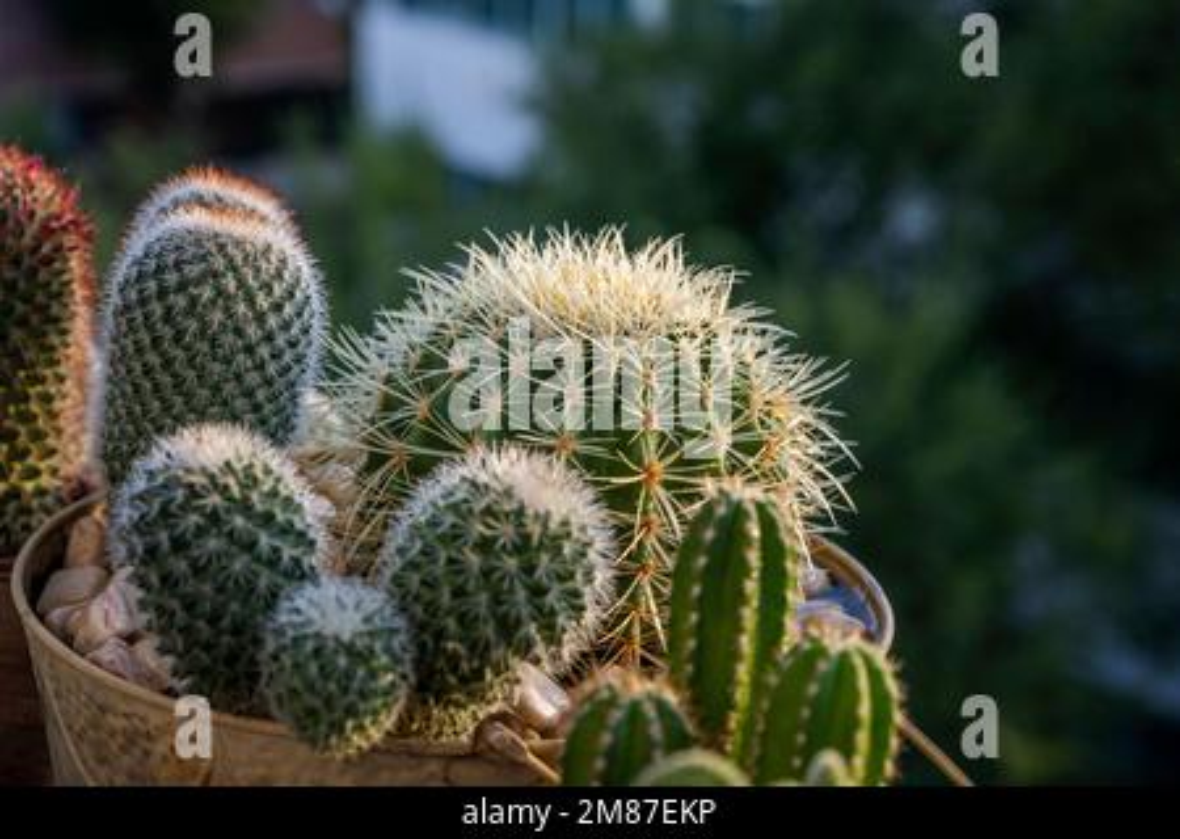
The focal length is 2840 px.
depth at the ribbed cactus stem at (205, 331): 0.64 metres
camera distance difference the surface at (11, 528) vs the surface at (413, 557): 0.12 metres
depth to the spiny cactus crown at (633, 423): 0.61 metres
camera range to the surface at (659, 407): 0.62 metres
camera-to-surface at (174, 237) distance: 0.64 metres
Euclidean distance the ribbed cactus stem at (205, 331) to the spiny cactus crown at (633, 423): 0.10 metres
